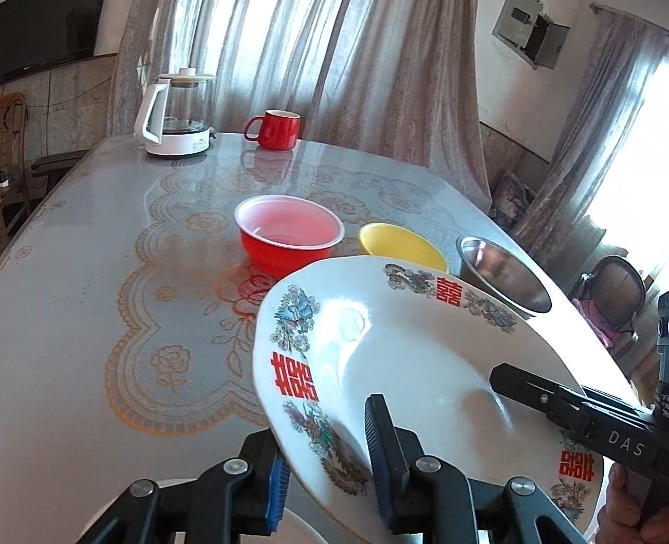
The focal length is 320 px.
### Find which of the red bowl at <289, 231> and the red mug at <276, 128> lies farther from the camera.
The red mug

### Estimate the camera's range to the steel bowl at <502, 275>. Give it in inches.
17.2 in

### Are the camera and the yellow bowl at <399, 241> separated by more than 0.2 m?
Yes

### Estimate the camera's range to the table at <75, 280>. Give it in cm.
24.2 cm

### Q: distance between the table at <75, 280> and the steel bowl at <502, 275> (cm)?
55.3 cm

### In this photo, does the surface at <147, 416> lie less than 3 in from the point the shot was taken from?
No

